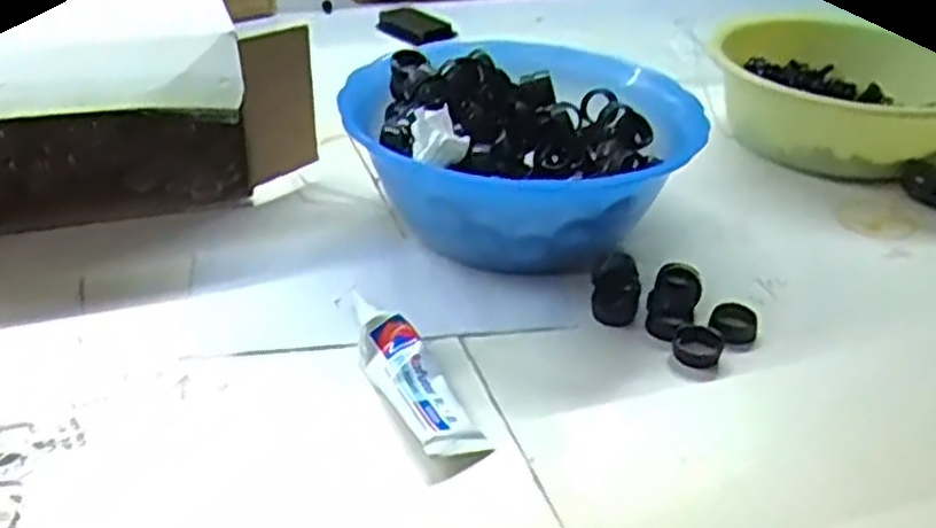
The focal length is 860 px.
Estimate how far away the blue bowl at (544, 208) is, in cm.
61.4
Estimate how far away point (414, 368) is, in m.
0.471
